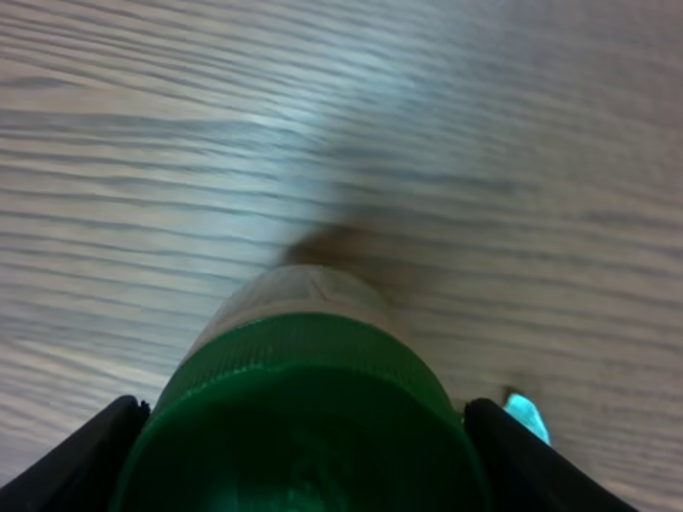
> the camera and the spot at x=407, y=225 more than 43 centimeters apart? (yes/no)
No
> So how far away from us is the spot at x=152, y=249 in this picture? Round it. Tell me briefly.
Around 20 centimeters.
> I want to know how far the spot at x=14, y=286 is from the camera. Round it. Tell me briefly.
Roughly 20 centimeters.
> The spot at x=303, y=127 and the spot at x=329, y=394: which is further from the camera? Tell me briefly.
I'd go with the spot at x=303, y=127.
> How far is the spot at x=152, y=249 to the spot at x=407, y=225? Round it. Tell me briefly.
Somewhere around 11 centimeters.
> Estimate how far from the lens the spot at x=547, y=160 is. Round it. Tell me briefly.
Maybe 19 centimeters.
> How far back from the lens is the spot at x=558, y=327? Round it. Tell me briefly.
Roughly 20 centimeters.
